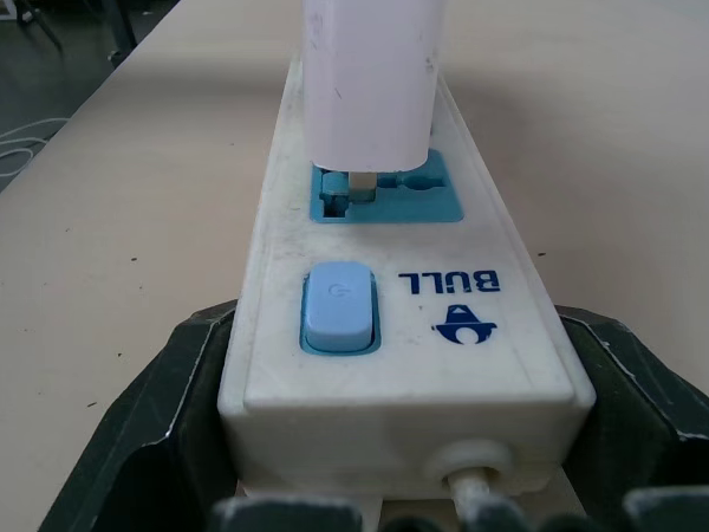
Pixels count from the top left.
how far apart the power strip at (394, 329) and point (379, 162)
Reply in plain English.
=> My estimate is 3.0cm.
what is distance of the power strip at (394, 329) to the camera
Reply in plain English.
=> Its depth is about 7.2cm.
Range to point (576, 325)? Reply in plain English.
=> The camera is 7.8cm from point (576, 325).
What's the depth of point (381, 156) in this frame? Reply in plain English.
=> About 8.1cm.
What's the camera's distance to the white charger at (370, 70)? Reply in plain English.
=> Somewhere near 6.9cm.
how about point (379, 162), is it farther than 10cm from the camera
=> nope
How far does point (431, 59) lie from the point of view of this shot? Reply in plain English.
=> Approximately 7.1cm.
